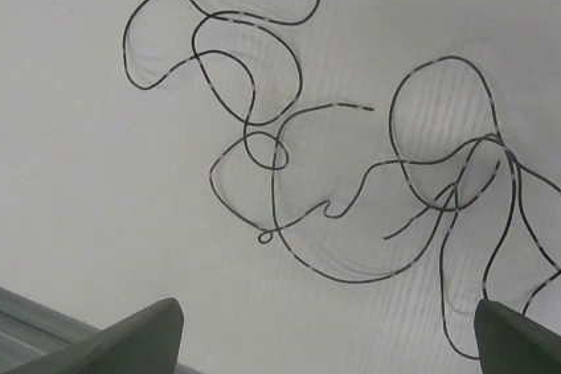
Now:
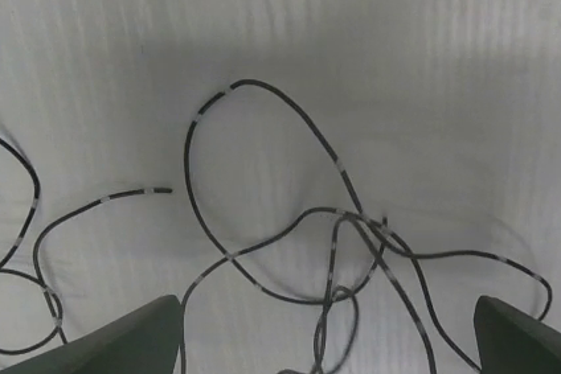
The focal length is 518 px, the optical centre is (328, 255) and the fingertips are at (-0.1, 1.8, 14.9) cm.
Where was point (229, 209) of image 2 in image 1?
[408, 132]
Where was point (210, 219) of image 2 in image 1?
[395, 134]
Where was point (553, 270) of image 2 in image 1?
out of view
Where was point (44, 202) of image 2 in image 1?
[300, 100]
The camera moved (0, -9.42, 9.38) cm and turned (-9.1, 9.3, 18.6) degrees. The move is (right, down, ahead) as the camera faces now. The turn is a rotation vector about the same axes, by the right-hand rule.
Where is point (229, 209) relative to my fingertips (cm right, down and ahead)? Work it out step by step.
Match in image 1: (408, 132)
Lens distortion: small
Corrected for the turn = (408, 132) rotated by (9.1, -9.3, -18.6) degrees = (267, 36)
Shift in y = 36 - 209 = -173 px
Pixels from centre = 36 - 255 = -219 px
Depth = (focal length * move down - pixels from centre * move ahead) / shift = (518 * (-9.42) - (-219) * 9.38) / (-173) = (-4879.56 - (-2054.22)) / (-173) = -2825.34 / (-173) = 16.3 cm
Right of the camera = (x - centre x) * depth / focal length = (229 - 328) * 16.3 / 518 = -3.1 cm
Down from the camera = (y - centre y) * depth / focal length = (209 - 255) * 16.3 / 518 = -1.4 cm
Offset = (right, down, depth) - fingertips = (-3.1, -1.4, 16.3) - (-0.1, 1.8, 14.9) = (-3.0, -3.2, 1.4) cm
Between the fingers? no
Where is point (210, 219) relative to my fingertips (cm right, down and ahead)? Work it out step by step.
Match in image 1: (395, 134)
Lens distortion: small
Corrected for the turn = (395, 134) rotated by (9.1, -9.3, -18.6) degrees = (255, 42)
Shift in y = 42 - 219 = -177 px
Pixels from centre = 42 - 255 = -213 px
Depth = (focal length * move down - pixels from centre * move ahead) / shift = (518 * (-9.42) - (-213) * 9.38) / (-177) = (-4879.56 - (-1997.94)) / (-177) = -2881.62 / (-177) = 16.3 cm
Right of the camera = (x - centre x) * depth / focal length = (210 - 328) * 16.3 / 518 = -3.7 cm
Down from the camera = (y - centre y) * depth / focal length = (219 - 255) * 16.3 / 518 = -1.1 cm
Offset = (right, down, depth) - fingertips = (-3.7, -1.1, 16.3) - (-0.1, 1.8, 14.9) = (-3.6, -2.9, 1.4) cm
Between the fingers? no
